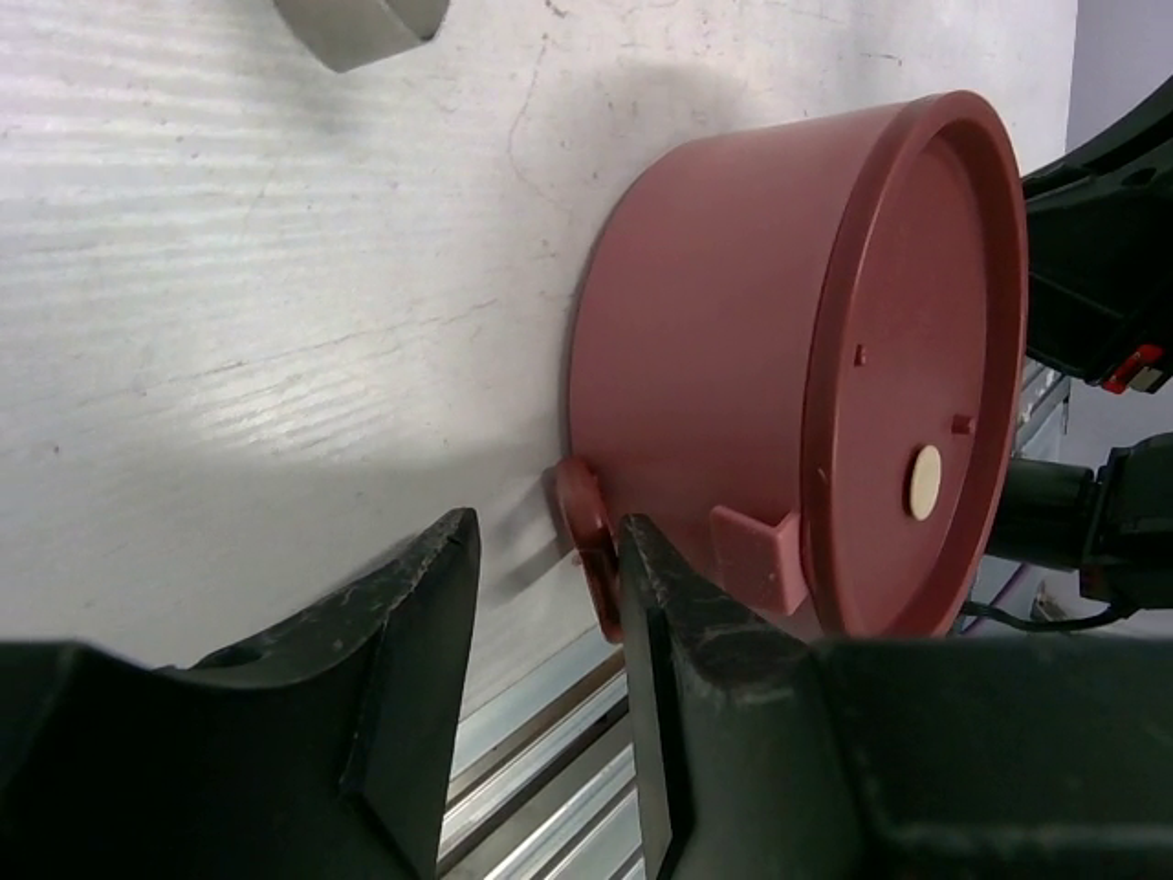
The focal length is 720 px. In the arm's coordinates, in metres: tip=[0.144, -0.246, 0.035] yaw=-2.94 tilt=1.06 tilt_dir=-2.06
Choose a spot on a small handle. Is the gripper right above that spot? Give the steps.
Small handle: at (759, 558)
Where the gripper would land: (471, 509)
Error right in the picture ≈ 0.024 m
Error up in the picture ≈ -0.004 m
Picture right, in the arm's axes = (cos(yaw), sin(yaw)) = (cos(-2.94), sin(-2.94)) = (-0.980, -0.200)
Picture up, in the arm's axes = (-sin(yaw), cos(yaw)) = (0.200, -0.980)
Move = error right * picture right + error up * picture up = 0.024 * (-0.980, -0.200) + (-0.004) * (0.200, -0.980) = (-0.024, -0.001) m
New position = tip + move = (0.144, -0.246) + (-0.024, -0.001) = (0.120, -0.247) m
Length of the move = sqrt((-0.024)^2 + (-0.001)^2) = 0.024 m
Lined up (within 0.02 m)? 0.024 >= 0.02, so no
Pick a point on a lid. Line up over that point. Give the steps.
Lid: at (922, 312)
Where the gripper would land: (471, 509)
Error right in the picture ≈ 0.094 m
Error up in the picture ≈ 0.046 m
Picture right, in the arm's axes = (cos(yaw), sin(yaw)) = (cos(-2.94), sin(-2.94)) = (-0.980, -0.200)
Picture up, in the arm's axes = (-sin(yaw), cos(yaw)) = (0.200, -0.980)
Move = error right * picture right + error up * picture up = 0.094 * (-0.980, -0.200) + 0.046 * (0.200, -0.980) = (-0.083, -0.064) m
New position = tip + move = (0.144, -0.246) + (-0.083, -0.064) = (0.061, -0.310) m
Length of the move = sqrt((-0.083)^2 + (-0.064)^2) = 0.105 m
Lined up already (within 0.02 m)? 0.105 >= 0.02, so no
